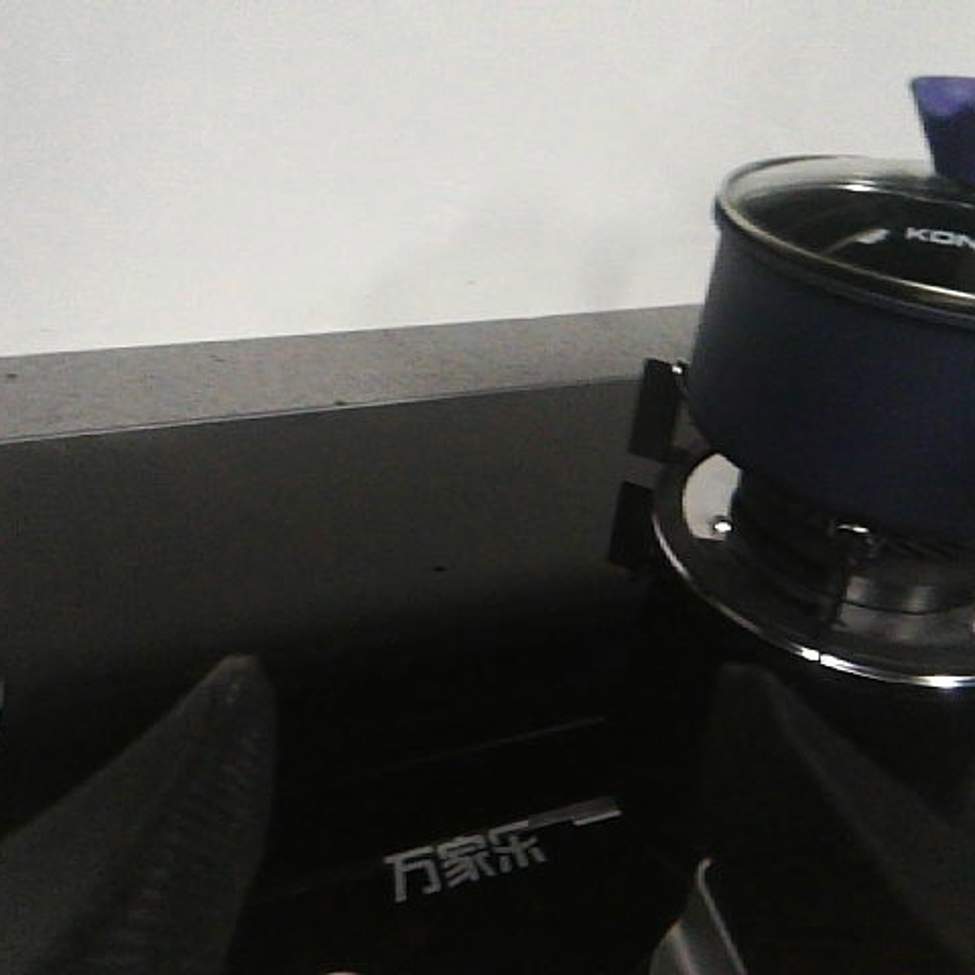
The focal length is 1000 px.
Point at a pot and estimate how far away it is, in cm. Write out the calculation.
Pixel: (917, 356)
Opposite edges: (916, 82), (916, 533)
Size in the image = 533 - 82 = 451 px
Physical size ~ 14.9 cm
Distance = focal length * physical size / size in the image = 1000 * 14.9 / 451 = 33.0 cm
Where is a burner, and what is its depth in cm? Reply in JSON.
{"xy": [858, 600], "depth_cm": 38.6}
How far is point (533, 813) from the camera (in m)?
0.308
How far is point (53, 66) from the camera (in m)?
0.459
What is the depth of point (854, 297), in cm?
30.4
